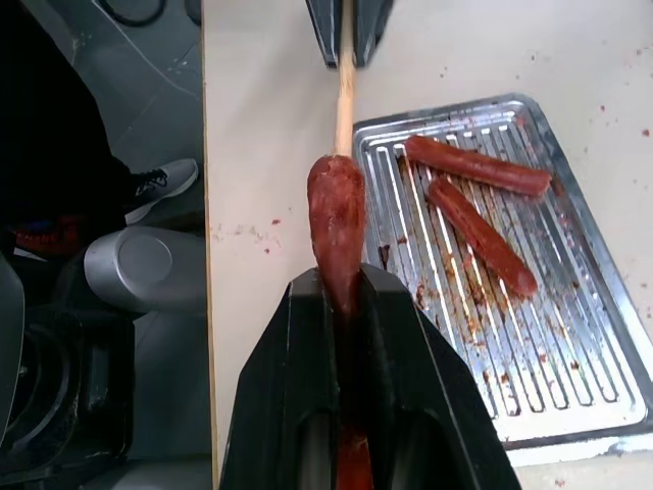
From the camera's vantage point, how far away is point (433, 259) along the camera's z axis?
0.819ft

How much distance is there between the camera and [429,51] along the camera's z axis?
32.4 centimetres

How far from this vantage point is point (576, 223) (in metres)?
0.240

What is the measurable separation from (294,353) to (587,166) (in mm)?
281

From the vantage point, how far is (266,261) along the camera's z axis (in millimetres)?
274

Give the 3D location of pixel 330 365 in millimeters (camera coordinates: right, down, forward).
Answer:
(1, 19, 62)

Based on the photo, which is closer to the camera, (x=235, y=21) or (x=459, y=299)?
(x=459, y=299)

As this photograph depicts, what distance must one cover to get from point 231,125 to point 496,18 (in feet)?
0.767

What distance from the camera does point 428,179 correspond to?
27.1 centimetres

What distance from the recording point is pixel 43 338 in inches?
12.36

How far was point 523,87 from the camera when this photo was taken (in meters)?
0.296

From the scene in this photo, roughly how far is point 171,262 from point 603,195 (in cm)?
38.8

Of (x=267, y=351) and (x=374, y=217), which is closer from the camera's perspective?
(x=267, y=351)

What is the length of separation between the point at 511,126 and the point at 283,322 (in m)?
0.265

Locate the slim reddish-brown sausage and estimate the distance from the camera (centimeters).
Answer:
[335,222], 9.1 centimeters

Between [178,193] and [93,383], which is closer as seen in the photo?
[93,383]

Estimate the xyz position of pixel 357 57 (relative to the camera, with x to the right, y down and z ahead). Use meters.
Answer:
(0.011, -0.057, 0.122)

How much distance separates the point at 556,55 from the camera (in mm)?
303
